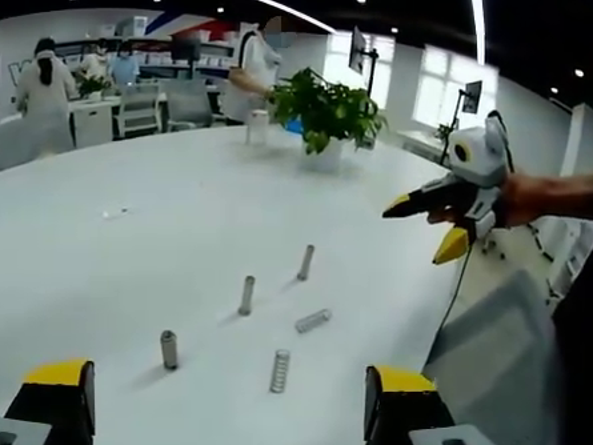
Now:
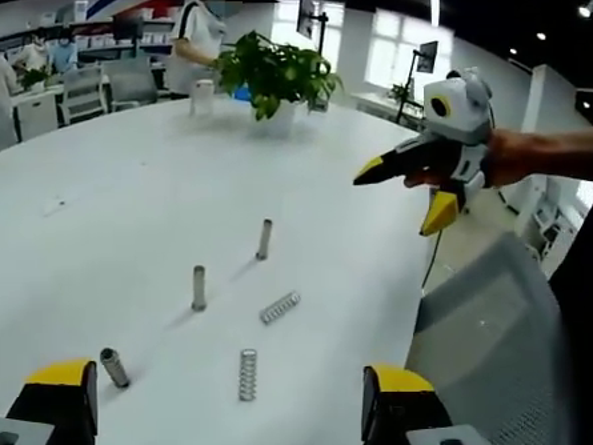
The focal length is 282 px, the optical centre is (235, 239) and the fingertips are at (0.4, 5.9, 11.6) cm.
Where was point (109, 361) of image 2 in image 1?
[168, 341]
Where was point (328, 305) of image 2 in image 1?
[355, 324]
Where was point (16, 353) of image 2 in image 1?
[60, 339]
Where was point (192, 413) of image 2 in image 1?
[228, 398]
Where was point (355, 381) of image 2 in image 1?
[360, 384]
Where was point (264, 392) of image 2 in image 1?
[292, 388]
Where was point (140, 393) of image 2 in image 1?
[184, 377]
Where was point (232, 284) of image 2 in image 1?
[275, 297]
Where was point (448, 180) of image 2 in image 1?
[462, 218]
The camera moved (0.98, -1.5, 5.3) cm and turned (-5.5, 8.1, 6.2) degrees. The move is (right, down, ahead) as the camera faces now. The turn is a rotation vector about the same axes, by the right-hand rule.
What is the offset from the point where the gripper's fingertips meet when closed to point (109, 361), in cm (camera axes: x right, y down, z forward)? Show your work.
In image 1: (168, 341)
Lens distortion: too large to triangulate
Estimated depth ≈ 18.6 cm
Right of the camera ≈ -9.6 cm
Down from the camera ≈ 9.4 cm
Offset = (right, down, depth) - fingertips = (-9.6, 9.4, 18.6) - (0.4, 5.9, 11.6) = (-10.0, 3.5, 7.0) cm
Between the fingers? no
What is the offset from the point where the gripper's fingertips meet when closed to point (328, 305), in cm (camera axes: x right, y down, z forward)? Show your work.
In image 1: (355, 324)
Lens distortion: too large to triangulate
Estimated depth ≈ 31.9 cm
Right of the camera ≈ 11.2 cm
Down from the camera ≈ 8.0 cm
Offset = (right, down, depth) - fingertips = (11.2, 8.0, 31.9) - (0.4, 5.9, 11.6) = (10.8, 2.1, 20.3) cm
Between the fingers? no
